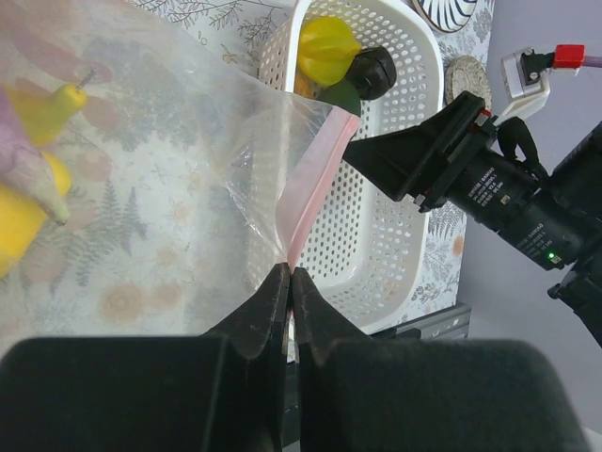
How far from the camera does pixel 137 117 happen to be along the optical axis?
12.46 inches

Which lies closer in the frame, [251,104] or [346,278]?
[251,104]

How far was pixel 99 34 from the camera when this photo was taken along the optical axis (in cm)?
28.9

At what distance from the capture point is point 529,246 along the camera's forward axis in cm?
29.7

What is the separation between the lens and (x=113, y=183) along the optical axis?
313mm

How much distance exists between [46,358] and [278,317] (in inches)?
2.48

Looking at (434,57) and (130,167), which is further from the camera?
(434,57)

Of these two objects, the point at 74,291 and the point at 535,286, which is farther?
the point at 535,286

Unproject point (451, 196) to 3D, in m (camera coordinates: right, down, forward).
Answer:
(0.139, -0.029, 0.325)

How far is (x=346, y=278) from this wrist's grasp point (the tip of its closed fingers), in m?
0.374

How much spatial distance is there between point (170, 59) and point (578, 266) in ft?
1.235

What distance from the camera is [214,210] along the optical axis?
0.377 metres

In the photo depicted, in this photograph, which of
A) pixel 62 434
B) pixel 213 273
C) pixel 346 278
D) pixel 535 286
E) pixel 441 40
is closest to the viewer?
pixel 62 434

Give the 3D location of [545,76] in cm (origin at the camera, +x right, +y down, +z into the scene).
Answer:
(19.6, -11.9, 28.4)

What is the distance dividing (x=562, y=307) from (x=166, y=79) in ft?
2.413

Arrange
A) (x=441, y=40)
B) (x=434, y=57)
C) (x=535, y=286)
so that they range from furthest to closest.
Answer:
(x=535, y=286) → (x=441, y=40) → (x=434, y=57)

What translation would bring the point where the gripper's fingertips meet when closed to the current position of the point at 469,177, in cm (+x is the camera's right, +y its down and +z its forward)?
(14.9, -6.1, 15.7)

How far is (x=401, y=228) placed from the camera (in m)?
0.491

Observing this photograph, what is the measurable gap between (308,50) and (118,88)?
0.178m

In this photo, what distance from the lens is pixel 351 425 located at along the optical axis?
30mm

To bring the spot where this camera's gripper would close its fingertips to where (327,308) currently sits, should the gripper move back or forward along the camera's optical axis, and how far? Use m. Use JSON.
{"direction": "back", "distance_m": 0.051}

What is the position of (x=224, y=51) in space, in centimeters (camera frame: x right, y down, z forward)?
(-6.7, -17.3, 35.6)

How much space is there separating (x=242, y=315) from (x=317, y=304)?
0.021m

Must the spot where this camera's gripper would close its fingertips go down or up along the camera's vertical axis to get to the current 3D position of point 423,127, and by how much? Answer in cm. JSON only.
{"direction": "up", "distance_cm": 10.0}

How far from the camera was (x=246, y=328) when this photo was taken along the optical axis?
0.276ft

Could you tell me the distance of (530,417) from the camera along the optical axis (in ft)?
0.098

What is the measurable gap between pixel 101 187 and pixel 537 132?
0.716 m
